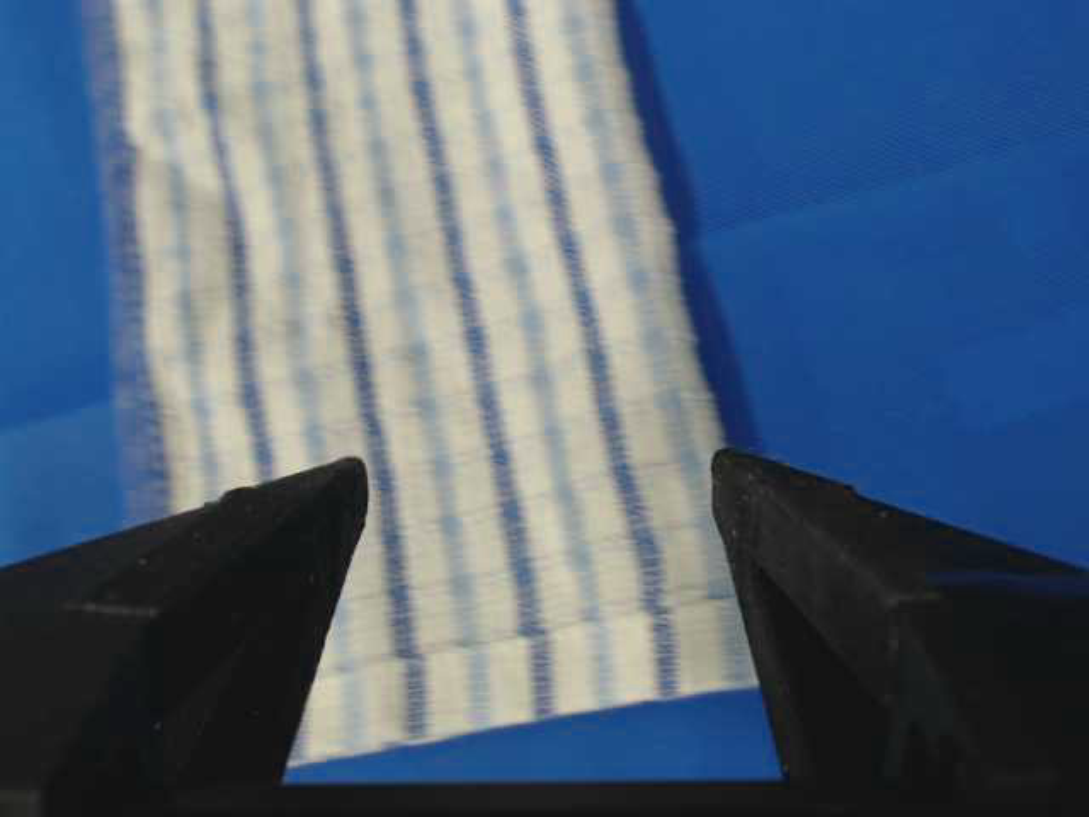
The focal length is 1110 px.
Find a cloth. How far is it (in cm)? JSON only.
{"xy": [392, 234], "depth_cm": 26.0}
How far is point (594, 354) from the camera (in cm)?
24.4
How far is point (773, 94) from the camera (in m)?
0.255
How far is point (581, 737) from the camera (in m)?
0.225
